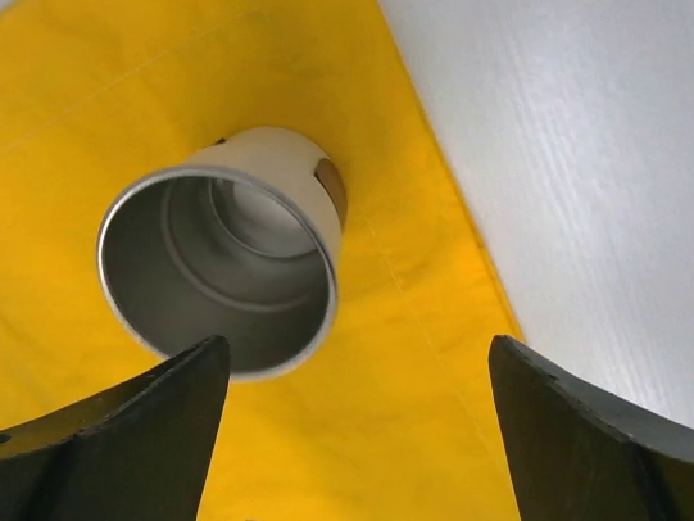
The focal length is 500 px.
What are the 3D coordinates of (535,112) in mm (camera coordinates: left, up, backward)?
(-76, 60, -199)

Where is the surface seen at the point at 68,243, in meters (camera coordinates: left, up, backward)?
(0.135, 0.008, -0.250)

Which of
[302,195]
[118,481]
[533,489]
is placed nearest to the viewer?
[118,481]

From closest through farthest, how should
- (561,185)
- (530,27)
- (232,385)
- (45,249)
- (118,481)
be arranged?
(118,481)
(530,27)
(561,185)
(45,249)
(232,385)

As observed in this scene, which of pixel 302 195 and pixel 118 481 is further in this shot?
pixel 302 195

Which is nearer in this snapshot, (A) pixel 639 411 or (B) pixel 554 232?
(A) pixel 639 411

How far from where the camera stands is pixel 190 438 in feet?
0.38

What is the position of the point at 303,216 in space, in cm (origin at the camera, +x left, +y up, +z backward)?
(1.3, 1.3, -14.7)

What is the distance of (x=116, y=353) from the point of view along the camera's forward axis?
280 millimetres

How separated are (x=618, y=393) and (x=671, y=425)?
0.21 m

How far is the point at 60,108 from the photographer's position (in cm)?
21.9

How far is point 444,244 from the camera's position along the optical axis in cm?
23.0

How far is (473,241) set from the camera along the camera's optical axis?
0.23 metres

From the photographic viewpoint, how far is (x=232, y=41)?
199 mm

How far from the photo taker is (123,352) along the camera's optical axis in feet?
0.92

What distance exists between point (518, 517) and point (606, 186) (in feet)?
0.74

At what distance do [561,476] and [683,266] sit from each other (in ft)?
0.59

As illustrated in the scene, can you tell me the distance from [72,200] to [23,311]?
78 millimetres

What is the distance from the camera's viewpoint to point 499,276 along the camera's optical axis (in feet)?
0.77

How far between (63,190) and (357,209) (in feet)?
0.45

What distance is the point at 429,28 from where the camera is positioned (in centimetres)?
18.9

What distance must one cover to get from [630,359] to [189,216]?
22.6 centimetres

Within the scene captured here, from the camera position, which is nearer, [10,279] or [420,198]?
[420,198]
